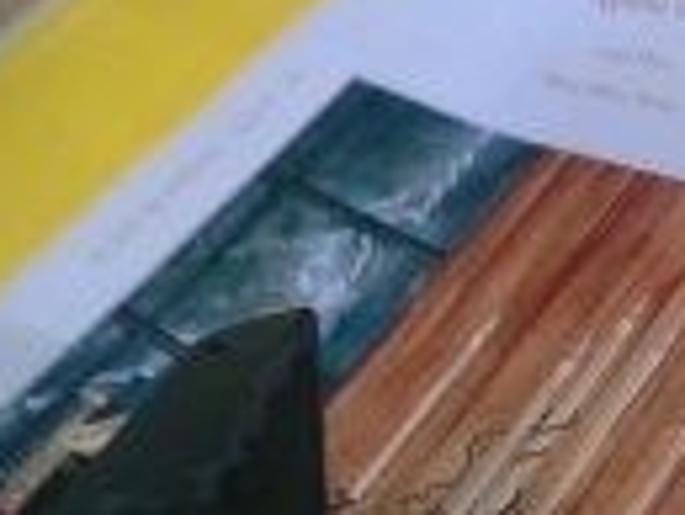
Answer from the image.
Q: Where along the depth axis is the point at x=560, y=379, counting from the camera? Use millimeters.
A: Somewhere near 99 mm.
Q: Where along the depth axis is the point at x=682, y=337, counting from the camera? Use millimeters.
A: Somewhere near 95 mm.
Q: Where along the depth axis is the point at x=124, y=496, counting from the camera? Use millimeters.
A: Somewhere near 67 mm.
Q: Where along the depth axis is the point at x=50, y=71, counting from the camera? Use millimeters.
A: Somewhere near 173 mm.
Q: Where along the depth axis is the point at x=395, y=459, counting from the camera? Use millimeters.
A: Somewhere near 116 mm.
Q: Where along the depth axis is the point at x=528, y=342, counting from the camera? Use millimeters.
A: Somewhere near 115 mm.
